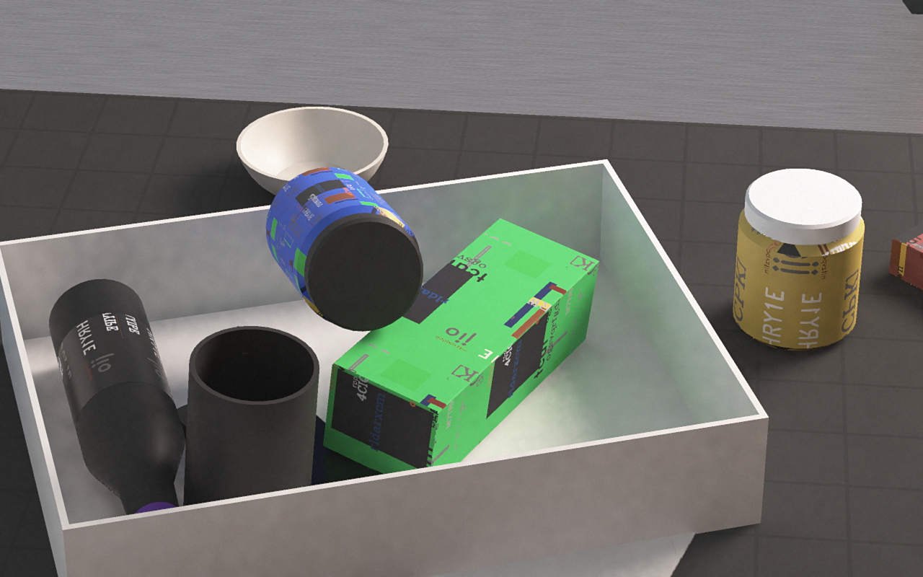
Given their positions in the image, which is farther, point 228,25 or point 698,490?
point 228,25

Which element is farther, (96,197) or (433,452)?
(96,197)

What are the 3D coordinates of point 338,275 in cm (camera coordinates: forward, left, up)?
(162.4, 7.1, 0.8)

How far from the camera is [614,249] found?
71.69 inches

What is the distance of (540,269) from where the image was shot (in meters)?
1.721

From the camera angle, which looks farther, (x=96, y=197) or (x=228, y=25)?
(x=228, y=25)

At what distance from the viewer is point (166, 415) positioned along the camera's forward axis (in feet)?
5.295

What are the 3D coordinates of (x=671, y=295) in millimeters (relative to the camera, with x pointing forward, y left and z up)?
(1712, -129, -4)

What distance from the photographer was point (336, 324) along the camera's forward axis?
1634 millimetres

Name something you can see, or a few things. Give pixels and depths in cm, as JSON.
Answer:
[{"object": "jar", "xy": [345, 249], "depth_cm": 162.1}, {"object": "bottle", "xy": [118, 393], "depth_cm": 161.8}]

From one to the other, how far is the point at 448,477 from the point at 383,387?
91 millimetres

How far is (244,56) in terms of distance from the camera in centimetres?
380.1

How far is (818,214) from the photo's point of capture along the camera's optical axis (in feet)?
5.664

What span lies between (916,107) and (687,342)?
2062mm

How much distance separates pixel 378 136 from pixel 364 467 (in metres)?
0.359

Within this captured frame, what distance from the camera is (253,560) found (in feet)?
5.034

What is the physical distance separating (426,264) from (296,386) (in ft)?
0.866

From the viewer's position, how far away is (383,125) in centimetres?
201.1
